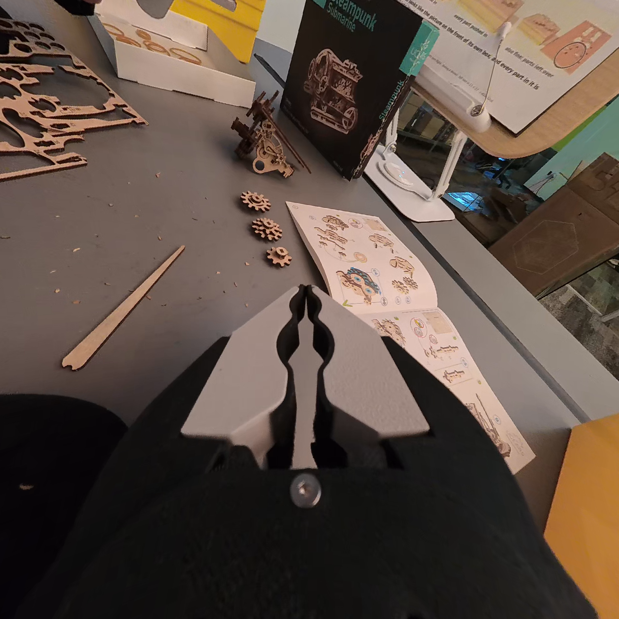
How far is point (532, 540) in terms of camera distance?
4.7 cm

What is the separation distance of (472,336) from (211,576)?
0.316 m

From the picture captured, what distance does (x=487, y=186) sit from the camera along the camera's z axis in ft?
14.335

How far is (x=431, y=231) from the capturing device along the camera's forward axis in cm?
40.7

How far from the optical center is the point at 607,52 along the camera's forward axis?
239 mm

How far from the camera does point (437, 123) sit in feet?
11.982

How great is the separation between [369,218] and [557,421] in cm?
30.2

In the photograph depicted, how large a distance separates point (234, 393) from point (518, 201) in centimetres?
346.8

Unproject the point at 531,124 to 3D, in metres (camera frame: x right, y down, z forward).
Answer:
(0.232, -0.193, 0.271)

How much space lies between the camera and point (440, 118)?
361.1 centimetres

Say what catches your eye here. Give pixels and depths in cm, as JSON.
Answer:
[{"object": "open booklet", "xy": [368, 261], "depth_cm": 26.9}, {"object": "model", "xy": [264, 147], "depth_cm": 28.0}, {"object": "white box", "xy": [174, 66], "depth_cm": 31.0}, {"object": "pointed wooden stick", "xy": [124, 308], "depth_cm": 15.3}]

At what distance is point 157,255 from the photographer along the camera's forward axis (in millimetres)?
186

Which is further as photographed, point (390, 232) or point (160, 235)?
point (390, 232)

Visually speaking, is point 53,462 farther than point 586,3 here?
No

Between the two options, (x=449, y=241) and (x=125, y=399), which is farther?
(x=449, y=241)

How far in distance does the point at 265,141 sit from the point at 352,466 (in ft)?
1.028

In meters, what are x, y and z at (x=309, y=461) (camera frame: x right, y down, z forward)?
(0.000, 0.087, 0.149)

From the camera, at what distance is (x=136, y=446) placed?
0.202 feet
